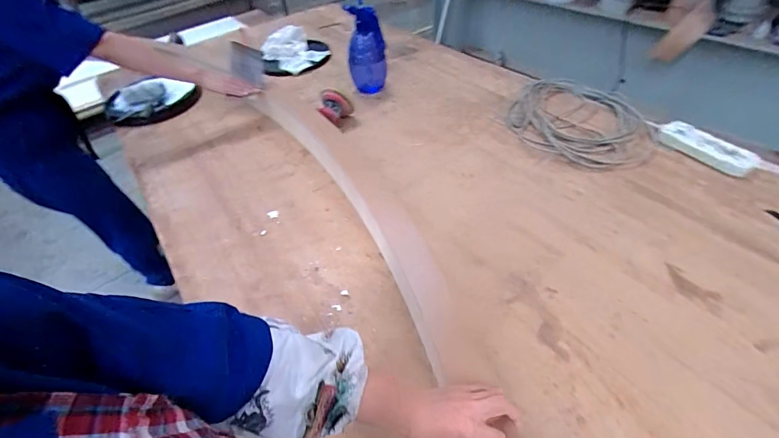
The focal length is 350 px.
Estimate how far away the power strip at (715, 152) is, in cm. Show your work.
Endpoints: (657, 127), (754, 170)
Physical span: about 25.7 cm
Span in pixels = sqrt((754 - 657)^2 + (170 - 127)^2) = 106 px
Distance = focal length * physical span / span in pixels = 350 * 25.7 / 106 = 84.9 cm
